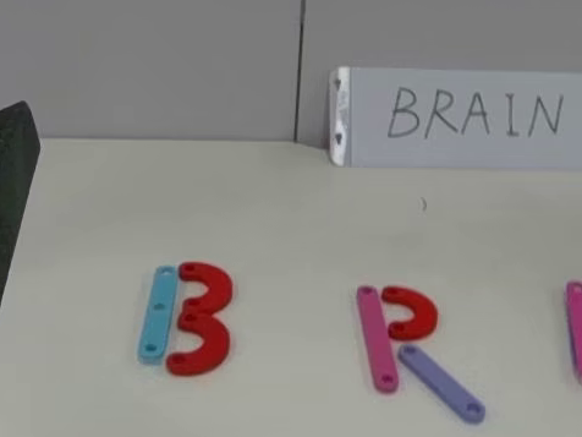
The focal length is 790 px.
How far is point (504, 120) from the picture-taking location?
92.8 cm

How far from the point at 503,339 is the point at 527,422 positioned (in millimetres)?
87

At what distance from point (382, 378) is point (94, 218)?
342 mm

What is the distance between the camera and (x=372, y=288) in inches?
26.93

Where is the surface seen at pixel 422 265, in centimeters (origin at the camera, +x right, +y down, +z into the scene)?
(12.0, 4.1, 72.7)

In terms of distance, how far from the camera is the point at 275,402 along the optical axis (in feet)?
1.87

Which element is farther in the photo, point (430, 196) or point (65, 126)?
point (65, 126)

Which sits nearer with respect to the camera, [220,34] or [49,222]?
[49,222]

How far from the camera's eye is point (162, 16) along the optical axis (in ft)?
2.87

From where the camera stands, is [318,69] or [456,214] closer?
[456,214]

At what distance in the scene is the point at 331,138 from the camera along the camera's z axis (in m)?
0.91

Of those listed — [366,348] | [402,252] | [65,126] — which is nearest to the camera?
[366,348]

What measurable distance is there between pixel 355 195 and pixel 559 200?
216 millimetres

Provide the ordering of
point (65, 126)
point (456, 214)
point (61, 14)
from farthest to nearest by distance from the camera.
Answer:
1. point (65, 126)
2. point (61, 14)
3. point (456, 214)

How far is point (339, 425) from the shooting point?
555 mm

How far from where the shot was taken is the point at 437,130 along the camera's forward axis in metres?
0.92

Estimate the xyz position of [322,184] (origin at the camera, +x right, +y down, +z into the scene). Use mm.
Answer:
(34, -38, 854)

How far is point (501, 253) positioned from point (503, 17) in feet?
1.01

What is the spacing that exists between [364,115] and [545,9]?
243 mm

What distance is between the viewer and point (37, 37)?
87.9 centimetres

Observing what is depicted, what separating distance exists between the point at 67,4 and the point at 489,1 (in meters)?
0.48

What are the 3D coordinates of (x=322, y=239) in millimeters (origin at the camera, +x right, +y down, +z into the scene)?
(30, 19, 759)

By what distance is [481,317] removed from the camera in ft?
2.17
